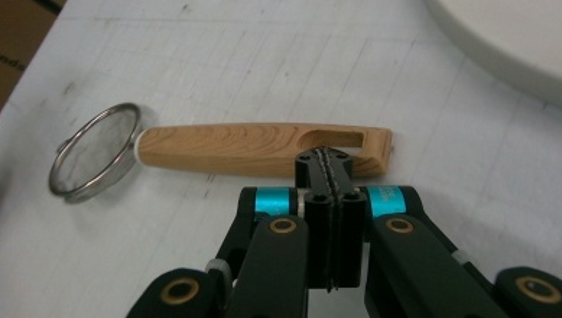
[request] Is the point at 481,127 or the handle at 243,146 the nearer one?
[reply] The point at 481,127.
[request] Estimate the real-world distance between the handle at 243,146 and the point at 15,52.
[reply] About 190.2 centimetres.
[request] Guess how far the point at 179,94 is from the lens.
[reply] About 19.5 centimetres.
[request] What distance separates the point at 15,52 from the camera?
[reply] About 149.0 centimetres.
